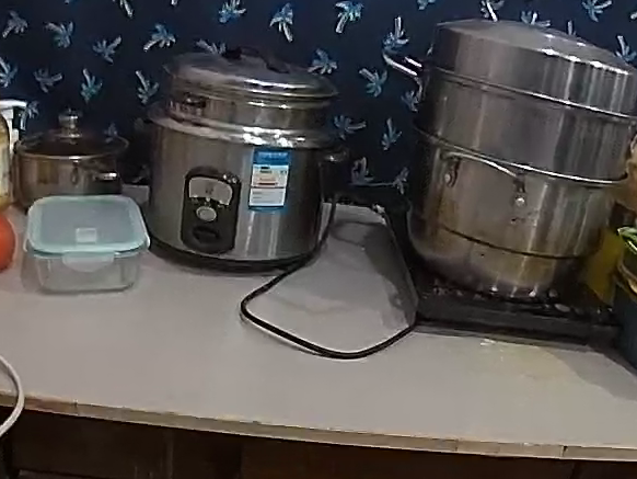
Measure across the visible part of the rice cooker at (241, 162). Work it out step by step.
True span: about 22.6 cm
Endpoints: (150, 152), (324, 171)
Span in the image = sqrt((324 - 150)^2 + (171 - 152)^2) = 175 px
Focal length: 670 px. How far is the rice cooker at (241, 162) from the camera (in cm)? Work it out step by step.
Depth = focal length * true span / span in the image = 670 * 22.6 / 175 = 86.5 cm
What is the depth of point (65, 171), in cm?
94.3
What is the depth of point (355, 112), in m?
1.073
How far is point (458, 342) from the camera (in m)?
0.792
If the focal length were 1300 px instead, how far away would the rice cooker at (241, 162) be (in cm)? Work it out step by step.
Depth = focal length * true span / span in the image = 1300 * 22.6 / 175 = 167.9 cm
